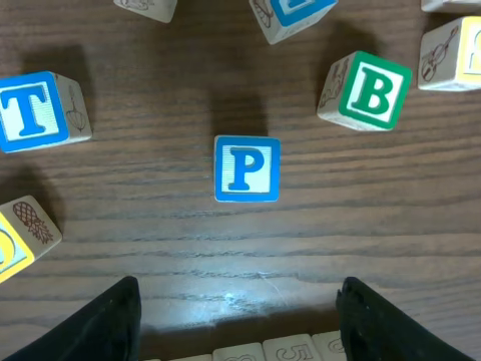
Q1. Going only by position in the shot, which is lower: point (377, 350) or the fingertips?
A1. In the shot, point (377, 350) appears lower than the fingertips.

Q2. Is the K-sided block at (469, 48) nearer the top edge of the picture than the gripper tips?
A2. Yes.

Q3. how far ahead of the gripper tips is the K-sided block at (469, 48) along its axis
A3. The remaining forward travel before the fingers are even with the K-sided block at (469, 48) is 94 millimeters.

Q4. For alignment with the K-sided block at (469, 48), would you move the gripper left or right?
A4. The side of the gripper that the K-sided block at (469, 48) is on is the right.

